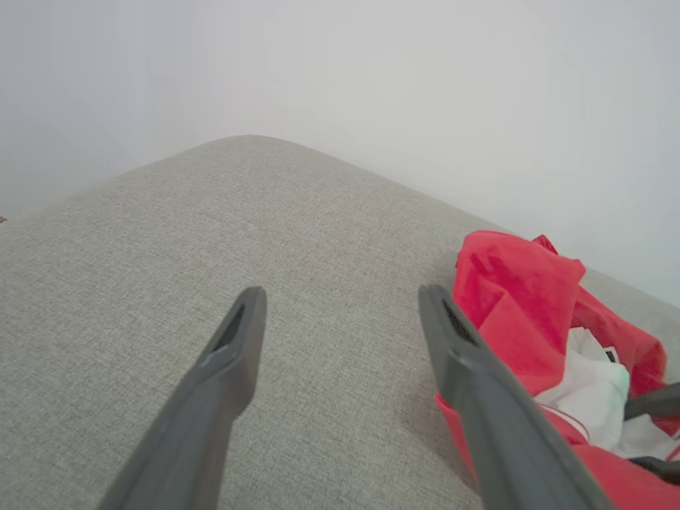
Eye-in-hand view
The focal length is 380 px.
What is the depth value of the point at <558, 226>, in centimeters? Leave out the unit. 61.1
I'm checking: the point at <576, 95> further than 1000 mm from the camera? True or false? False.
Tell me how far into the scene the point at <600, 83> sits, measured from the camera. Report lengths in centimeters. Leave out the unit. 49.6
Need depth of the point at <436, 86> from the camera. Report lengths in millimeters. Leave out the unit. 561
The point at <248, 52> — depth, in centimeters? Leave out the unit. 62.8
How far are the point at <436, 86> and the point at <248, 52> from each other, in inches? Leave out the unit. 12.5
